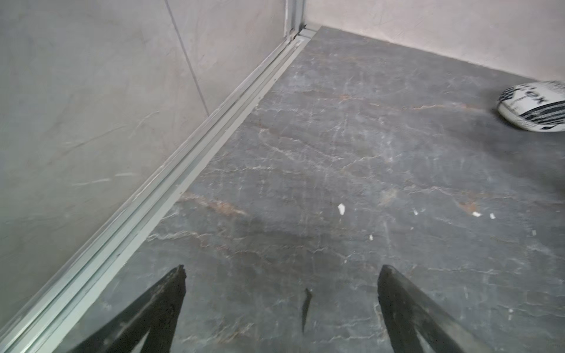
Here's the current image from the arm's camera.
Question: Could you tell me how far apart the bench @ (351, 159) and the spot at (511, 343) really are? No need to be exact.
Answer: About 17 centimetres.

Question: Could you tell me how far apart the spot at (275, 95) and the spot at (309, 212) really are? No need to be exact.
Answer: About 17 centimetres.

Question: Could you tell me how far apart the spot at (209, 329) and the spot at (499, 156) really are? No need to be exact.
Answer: About 33 centimetres.

